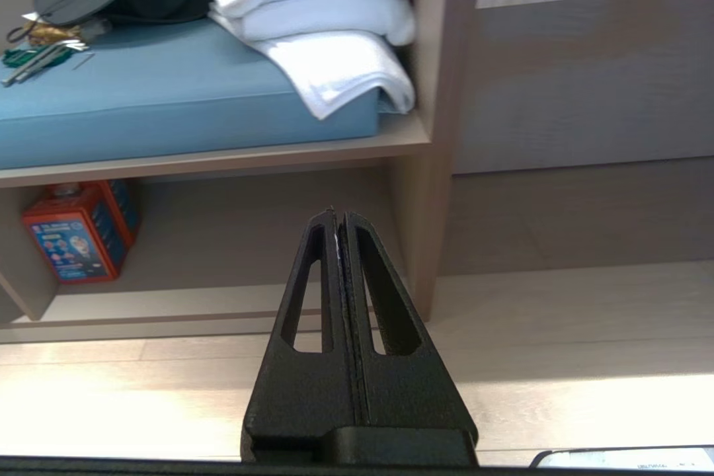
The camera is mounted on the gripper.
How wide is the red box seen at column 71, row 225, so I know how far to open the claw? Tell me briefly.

roughly 0.16 metres

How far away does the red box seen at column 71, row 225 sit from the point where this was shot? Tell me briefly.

I'd estimate 0.86 metres.

